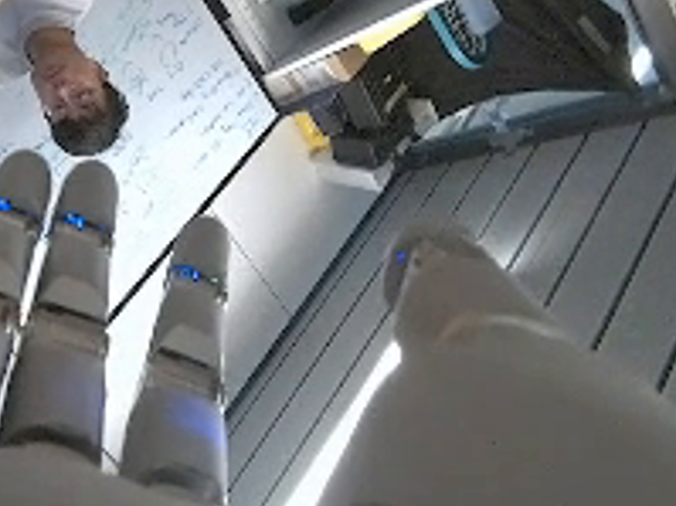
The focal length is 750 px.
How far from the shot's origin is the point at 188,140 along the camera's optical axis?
8.025ft

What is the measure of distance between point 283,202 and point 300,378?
2.189 feet

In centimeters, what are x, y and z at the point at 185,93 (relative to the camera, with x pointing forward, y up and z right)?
(244.2, 48.6, -51.9)

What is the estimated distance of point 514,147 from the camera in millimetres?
3107

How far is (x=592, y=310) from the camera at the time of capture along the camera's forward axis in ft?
7.288

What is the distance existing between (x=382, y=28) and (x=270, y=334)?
46.07 inches

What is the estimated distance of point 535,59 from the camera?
2717 mm

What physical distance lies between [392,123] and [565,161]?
1.983 ft

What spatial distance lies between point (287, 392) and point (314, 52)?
109.7 centimetres

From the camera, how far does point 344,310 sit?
2914mm

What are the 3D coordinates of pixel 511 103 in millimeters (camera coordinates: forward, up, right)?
(3055, 522, 620)

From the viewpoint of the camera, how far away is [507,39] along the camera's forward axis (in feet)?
8.784

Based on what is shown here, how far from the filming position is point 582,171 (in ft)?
8.984

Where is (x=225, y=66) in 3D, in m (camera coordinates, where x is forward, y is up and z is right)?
(2.561, 0.590, -0.402)

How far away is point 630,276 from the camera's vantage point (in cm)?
225.5

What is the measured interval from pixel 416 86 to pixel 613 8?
0.685m

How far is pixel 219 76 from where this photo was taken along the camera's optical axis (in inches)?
100.06
